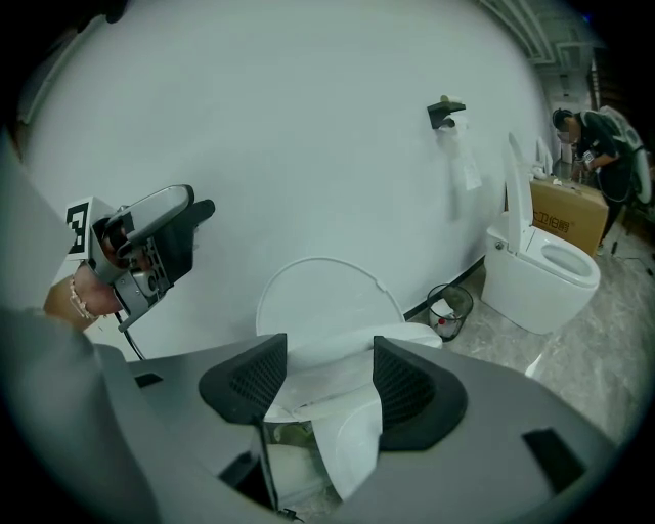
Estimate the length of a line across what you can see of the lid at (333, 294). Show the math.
Physical size ≈ 26.2 cm
Edges: (257, 314), (381, 283)
Size in the image = √((381 − 257)² + (314 − 283)²) = 128 px
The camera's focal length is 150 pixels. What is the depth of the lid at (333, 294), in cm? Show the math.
Depth = focal length × physical size / size in the image = 150 × 26.2 / 128 = 30.7 cm
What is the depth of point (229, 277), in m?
0.513
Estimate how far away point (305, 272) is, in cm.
29.1
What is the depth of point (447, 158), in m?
0.529
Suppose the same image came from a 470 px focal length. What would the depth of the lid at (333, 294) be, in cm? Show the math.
Depth = focal length × physical size / size in the image = 470 × 26.2 / 128 = 96.2 cm
